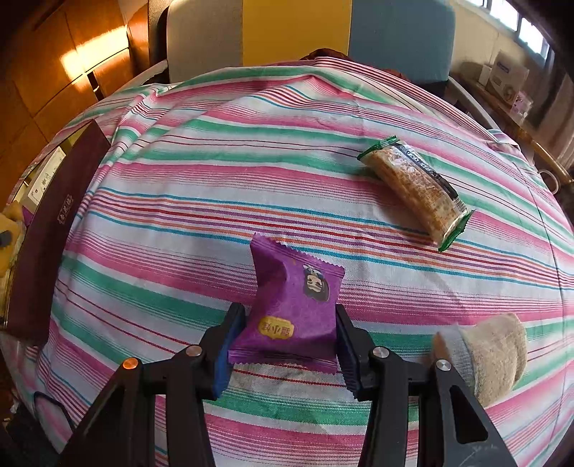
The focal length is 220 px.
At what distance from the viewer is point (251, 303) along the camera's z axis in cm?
12.2

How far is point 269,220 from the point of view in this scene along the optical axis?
0.485 feet

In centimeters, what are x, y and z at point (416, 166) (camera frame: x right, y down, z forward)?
(10.4, -6.7, 14.4)

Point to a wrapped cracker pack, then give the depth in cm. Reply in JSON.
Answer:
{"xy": [415, 187], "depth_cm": 13.7}

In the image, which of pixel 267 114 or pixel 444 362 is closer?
pixel 444 362

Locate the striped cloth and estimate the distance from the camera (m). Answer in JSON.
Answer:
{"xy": [251, 172], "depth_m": 0.166}

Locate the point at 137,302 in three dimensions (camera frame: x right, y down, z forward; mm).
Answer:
(-98, 34, 120)

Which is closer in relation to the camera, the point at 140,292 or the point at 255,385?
the point at 255,385

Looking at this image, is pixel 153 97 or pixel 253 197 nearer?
pixel 253 197

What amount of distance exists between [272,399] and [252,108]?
0.853 ft

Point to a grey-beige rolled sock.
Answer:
(492,351)

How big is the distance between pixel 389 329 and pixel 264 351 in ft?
0.25

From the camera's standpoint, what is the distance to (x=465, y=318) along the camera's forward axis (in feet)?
0.37

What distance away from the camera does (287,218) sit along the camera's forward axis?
0.487 ft

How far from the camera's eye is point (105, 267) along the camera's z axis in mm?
129

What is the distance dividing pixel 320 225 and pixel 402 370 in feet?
0.34

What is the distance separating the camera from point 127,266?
130 millimetres

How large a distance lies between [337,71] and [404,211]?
21.1cm

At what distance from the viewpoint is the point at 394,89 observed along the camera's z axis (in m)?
0.23

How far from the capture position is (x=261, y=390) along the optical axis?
10.0 cm
